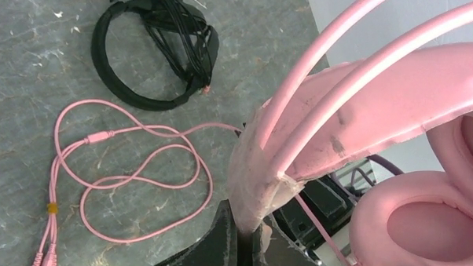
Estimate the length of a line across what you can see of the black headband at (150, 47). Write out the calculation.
True size ~ 15.9 cm
Edge pixels: (92, 34), (213, 63)
Apparent size = sqrt((213 - 92)**2 + (63 - 34)**2) = 124 px
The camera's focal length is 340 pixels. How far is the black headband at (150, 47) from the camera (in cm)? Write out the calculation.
Depth = focal length * true size / apparent size = 340 * 15.9 / 124 = 43.6 cm
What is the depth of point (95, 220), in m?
0.419
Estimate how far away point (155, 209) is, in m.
0.474
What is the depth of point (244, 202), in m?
0.111
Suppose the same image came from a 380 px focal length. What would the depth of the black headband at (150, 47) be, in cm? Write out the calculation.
Depth = focal length * true size / apparent size = 380 * 15.9 / 124 = 48.7 cm
